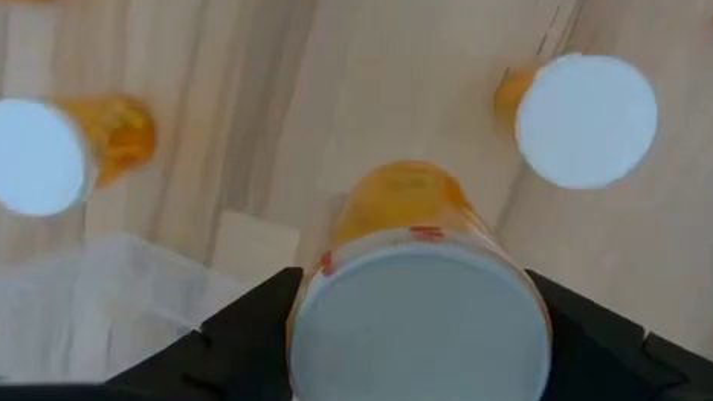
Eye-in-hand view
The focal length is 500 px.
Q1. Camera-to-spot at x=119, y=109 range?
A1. It's about 22.2 cm away.

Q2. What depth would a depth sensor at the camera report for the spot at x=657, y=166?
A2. I'd estimate 23.3 cm.

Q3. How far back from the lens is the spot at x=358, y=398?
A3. 7.7 cm.

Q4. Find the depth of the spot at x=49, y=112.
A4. I'd estimate 17.8 cm.

